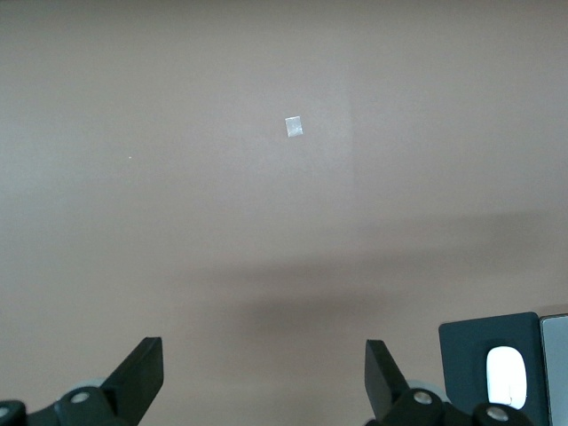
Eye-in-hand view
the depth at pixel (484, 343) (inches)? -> Approx. 22.5 in
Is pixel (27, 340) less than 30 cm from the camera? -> No
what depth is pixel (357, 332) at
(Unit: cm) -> Approx. 58.4 cm
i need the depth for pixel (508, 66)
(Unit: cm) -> Approx. 53.3 cm
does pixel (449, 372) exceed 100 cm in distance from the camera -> No
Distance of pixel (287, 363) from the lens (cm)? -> Approx. 59.5 cm
